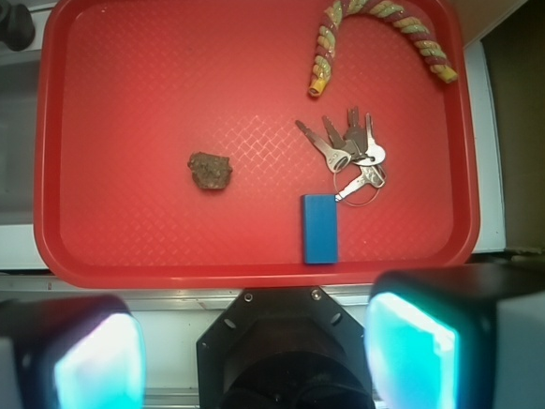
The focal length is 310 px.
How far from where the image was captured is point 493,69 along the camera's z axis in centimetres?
30.7

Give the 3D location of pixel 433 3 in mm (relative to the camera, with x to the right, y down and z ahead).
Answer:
(165, -205, 304)

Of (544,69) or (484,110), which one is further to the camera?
(484,110)

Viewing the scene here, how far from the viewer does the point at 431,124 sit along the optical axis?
0.302 meters

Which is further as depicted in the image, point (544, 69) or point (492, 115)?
point (492, 115)

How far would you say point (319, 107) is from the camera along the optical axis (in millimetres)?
296

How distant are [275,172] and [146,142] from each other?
125 millimetres

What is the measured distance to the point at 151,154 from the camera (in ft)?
0.935

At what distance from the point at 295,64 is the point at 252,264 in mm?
195

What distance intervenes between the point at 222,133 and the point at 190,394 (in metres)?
0.244

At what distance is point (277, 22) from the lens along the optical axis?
0.300m

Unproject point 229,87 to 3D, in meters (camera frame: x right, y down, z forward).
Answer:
(-0.040, -0.111, 0.293)

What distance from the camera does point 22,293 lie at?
10.61 inches

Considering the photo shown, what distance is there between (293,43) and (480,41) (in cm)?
20.1

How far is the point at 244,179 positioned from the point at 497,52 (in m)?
0.285

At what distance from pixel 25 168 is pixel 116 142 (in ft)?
0.320

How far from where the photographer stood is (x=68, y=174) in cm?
27.9

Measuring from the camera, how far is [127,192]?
11.08 inches

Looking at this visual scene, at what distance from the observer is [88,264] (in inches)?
10.86

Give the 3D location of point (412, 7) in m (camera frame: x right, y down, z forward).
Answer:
(0.145, -0.203, 0.309)
